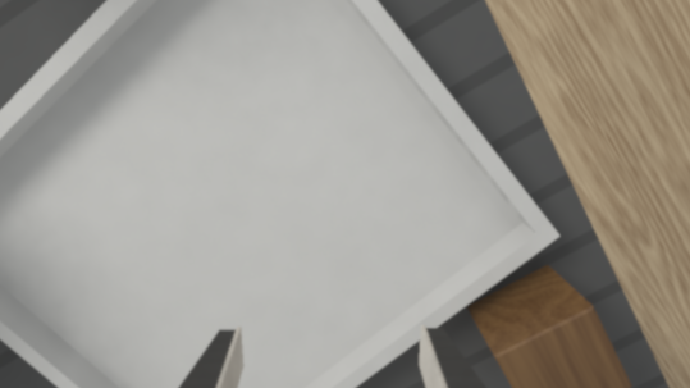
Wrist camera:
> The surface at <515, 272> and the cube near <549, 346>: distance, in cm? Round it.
4
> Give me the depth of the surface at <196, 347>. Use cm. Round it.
22
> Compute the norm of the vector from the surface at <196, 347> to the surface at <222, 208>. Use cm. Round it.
7
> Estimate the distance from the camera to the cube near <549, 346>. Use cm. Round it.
19
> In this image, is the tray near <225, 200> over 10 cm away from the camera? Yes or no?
Yes.
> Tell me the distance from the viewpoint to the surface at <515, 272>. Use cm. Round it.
22
